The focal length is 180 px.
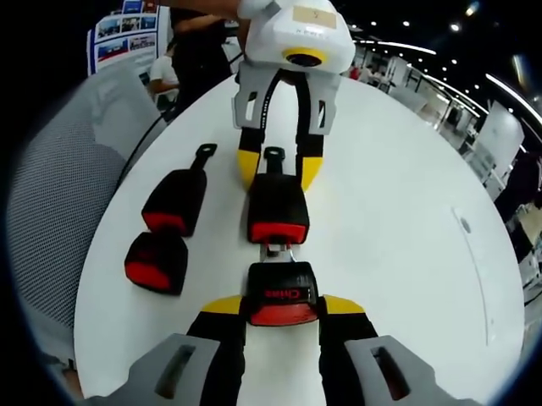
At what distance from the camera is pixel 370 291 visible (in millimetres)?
141

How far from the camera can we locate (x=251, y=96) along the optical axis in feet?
0.451

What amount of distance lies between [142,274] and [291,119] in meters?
0.364

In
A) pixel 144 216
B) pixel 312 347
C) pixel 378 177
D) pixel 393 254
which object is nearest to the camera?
pixel 312 347

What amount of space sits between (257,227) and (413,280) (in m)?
0.182

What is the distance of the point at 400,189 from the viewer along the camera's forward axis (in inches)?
9.60

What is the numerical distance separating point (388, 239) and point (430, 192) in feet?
0.663

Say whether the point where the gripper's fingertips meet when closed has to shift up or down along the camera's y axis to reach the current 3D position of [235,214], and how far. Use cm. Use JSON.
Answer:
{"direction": "up", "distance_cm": 5.8}

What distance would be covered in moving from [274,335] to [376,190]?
22.4 cm

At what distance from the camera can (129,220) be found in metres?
0.158

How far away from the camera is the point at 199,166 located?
0.213m

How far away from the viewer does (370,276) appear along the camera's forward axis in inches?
5.95

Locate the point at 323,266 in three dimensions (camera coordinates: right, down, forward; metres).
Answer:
(0.042, 0.051, 0.155)

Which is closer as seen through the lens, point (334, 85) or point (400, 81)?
point (334, 85)

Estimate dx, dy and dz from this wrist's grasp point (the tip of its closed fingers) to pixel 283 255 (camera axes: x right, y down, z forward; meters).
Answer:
(0.002, -0.024, 0.026)

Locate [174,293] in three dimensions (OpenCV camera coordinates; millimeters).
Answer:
(-81, 65, 114)

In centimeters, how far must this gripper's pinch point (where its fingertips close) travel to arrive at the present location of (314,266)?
4.3

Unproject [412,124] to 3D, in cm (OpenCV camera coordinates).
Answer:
(59.5, -37.9, 55.8)

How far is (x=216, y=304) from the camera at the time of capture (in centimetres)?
8.6

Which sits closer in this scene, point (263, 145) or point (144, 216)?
point (144, 216)

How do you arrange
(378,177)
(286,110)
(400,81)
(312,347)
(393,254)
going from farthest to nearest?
(400,81) > (286,110) > (378,177) > (393,254) > (312,347)

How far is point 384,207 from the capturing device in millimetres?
212

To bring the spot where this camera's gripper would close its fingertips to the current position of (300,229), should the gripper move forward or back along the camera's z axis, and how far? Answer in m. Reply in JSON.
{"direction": "forward", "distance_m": 0.022}

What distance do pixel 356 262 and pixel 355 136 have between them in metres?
0.285

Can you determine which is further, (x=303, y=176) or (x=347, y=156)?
(x=347, y=156)

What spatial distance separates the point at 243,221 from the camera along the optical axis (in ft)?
0.578
